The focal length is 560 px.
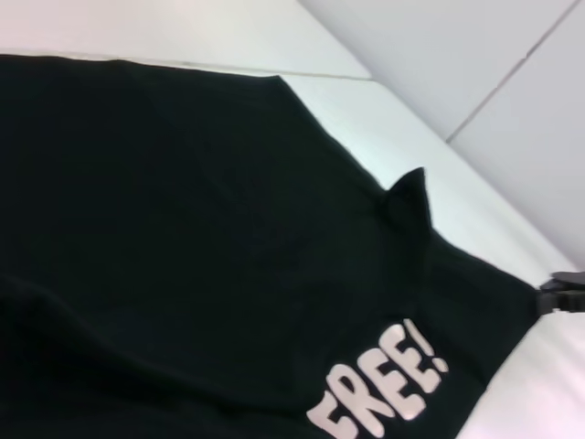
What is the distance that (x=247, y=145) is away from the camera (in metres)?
0.514

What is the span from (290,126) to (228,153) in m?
0.125

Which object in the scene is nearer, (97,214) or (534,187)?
(97,214)

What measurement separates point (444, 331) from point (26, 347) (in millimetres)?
337

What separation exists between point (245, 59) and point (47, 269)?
429 mm

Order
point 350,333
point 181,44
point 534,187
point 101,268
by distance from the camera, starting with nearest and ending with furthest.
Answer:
1. point 101,268
2. point 350,333
3. point 181,44
4. point 534,187

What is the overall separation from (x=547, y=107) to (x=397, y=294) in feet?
1.627

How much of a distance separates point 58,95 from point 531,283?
1.889 ft

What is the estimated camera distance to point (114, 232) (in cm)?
34.7

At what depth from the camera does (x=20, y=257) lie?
0.298 meters

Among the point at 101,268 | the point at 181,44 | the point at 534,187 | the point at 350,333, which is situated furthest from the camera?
the point at 534,187

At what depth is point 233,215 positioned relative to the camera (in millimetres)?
427

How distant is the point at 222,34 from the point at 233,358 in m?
0.462

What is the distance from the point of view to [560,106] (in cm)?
80.5

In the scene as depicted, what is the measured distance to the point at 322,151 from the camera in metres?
0.593

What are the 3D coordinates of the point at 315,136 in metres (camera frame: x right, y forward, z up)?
(0.032, 0.610, 0.094)

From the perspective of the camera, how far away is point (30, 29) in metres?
0.443

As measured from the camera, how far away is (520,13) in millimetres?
801

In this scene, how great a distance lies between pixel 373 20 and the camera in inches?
36.22

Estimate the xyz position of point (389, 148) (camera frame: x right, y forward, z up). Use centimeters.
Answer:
(14.0, 75.2, 9.9)

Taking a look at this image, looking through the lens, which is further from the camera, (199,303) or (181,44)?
(181,44)

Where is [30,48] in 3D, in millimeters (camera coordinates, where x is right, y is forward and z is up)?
(-193, 426, 131)

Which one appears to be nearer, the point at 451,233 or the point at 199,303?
the point at 199,303
